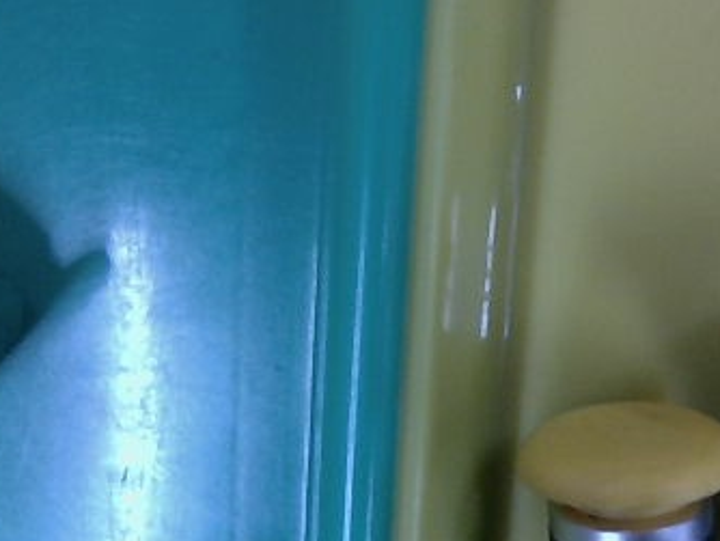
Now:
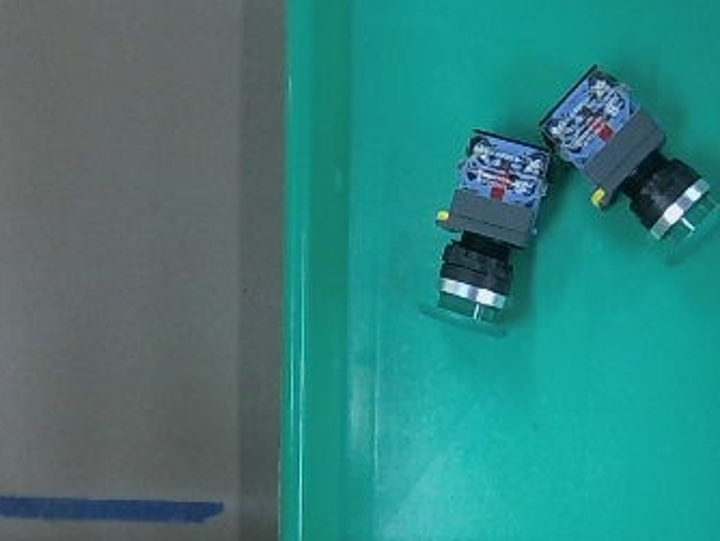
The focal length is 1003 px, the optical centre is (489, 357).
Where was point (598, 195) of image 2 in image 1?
out of view
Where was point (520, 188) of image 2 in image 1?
out of view
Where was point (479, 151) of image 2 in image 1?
out of view
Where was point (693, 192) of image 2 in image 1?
out of view
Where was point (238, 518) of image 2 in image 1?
out of view
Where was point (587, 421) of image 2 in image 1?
out of view
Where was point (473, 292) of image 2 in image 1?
out of view
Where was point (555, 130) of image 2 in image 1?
out of view
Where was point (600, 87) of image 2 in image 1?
out of view
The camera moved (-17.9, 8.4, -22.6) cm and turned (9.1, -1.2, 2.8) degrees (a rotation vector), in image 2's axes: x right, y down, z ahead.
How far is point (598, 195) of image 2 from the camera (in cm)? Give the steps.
Same point in image 1: out of view, so can't triangulate
Depth by eye ~ 39.7 cm
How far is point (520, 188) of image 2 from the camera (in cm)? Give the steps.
Same point in image 1: out of view, so can't triangulate
Depth by eye ~ 39.5 cm
